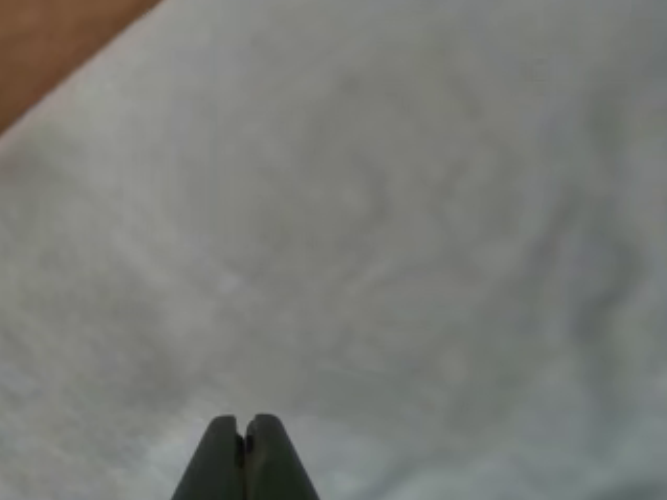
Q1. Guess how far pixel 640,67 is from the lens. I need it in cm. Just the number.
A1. 14

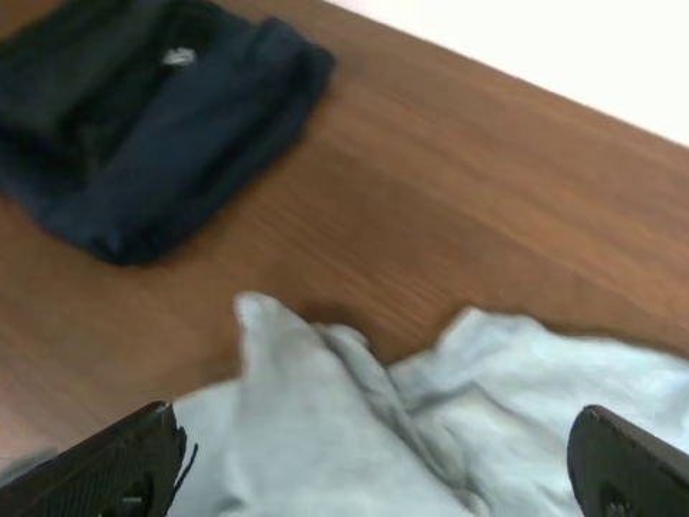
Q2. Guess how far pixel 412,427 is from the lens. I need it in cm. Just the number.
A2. 26

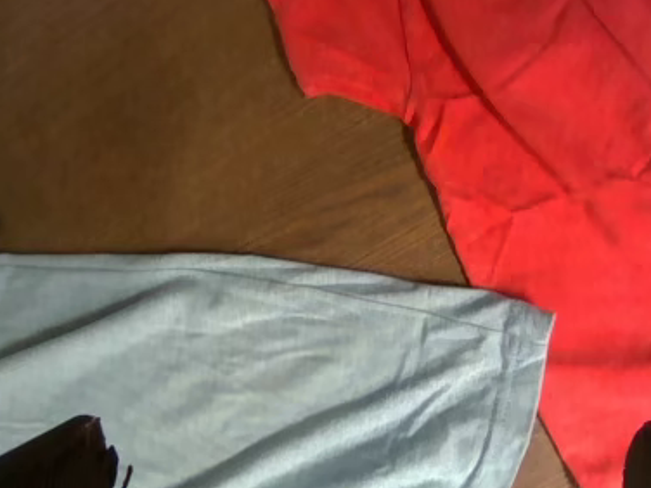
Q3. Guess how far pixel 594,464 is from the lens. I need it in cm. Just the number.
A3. 29

